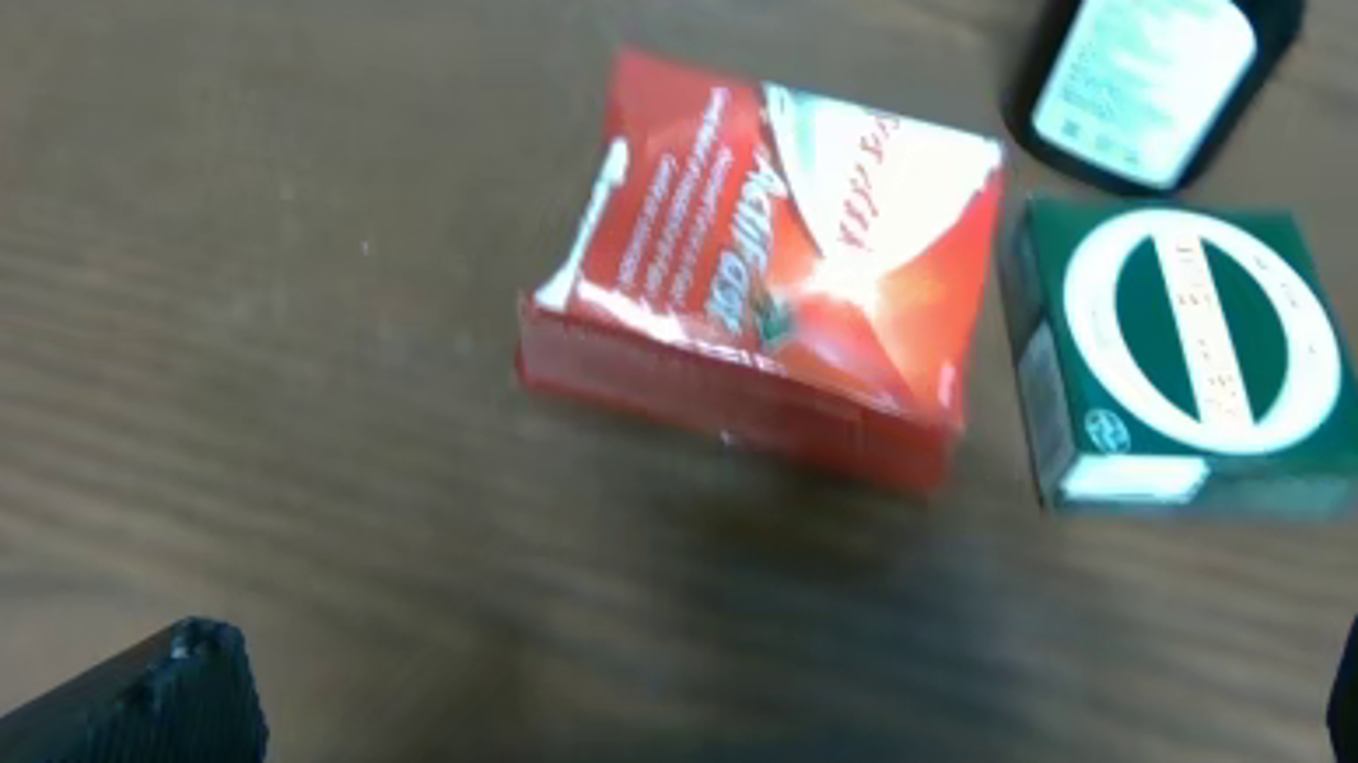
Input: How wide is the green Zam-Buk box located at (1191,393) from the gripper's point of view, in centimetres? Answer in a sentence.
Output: For the green Zam-Buk box located at (1191,393), the width is 6.6cm.
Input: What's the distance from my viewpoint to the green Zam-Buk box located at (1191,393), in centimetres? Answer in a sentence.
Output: The green Zam-Buk box located at (1191,393) appears at a camera distance of 22.0cm.
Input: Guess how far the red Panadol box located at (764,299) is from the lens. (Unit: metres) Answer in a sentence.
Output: The red Panadol box located at (764,299) appears at a camera distance of 0.212m.
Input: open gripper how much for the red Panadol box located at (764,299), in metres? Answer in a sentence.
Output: The width of the red Panadol box located at (764,299) is 0.077m.
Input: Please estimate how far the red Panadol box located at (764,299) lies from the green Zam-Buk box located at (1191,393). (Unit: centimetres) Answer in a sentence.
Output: The red Panadol box located at (764,299) and the green Zam-Buk box located at (1191,393) are 8.5cm apart.
